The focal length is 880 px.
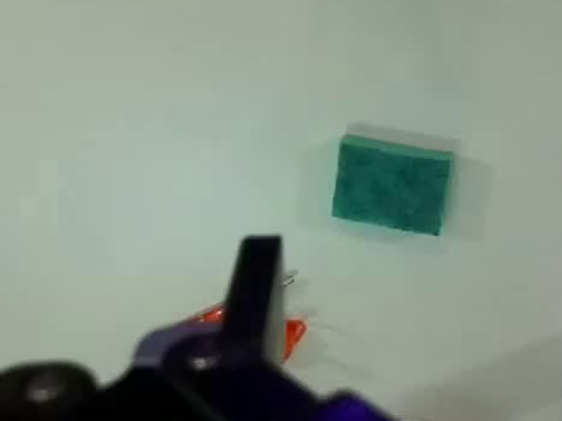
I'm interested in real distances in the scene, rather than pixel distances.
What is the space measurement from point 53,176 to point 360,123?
0.245 metres

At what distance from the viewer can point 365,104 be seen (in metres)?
0.623

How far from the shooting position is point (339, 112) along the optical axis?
2.064ft

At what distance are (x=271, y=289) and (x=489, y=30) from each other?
486mm

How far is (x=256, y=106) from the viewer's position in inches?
25.23

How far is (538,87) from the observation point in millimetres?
591

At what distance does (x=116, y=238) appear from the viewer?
71.1 cm

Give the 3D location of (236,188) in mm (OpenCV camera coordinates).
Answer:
(-33, -17, 670)

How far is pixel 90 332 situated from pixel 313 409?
67.8 centimetres

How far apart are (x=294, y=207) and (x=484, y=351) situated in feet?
0.612

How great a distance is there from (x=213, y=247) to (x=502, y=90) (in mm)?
253

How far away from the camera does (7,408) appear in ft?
0.352

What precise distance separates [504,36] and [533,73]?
0.033 m

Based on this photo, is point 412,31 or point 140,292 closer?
point 412,31

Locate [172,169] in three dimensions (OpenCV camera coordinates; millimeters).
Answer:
(-81, -32, 675)

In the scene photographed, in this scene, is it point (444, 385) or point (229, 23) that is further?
point (444, 385)

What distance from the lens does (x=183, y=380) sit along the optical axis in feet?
0.371

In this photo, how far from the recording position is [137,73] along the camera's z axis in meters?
0.649

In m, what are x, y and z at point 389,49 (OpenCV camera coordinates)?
(0.075, -0.111, 0.603)

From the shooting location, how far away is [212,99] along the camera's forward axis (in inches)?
25.42
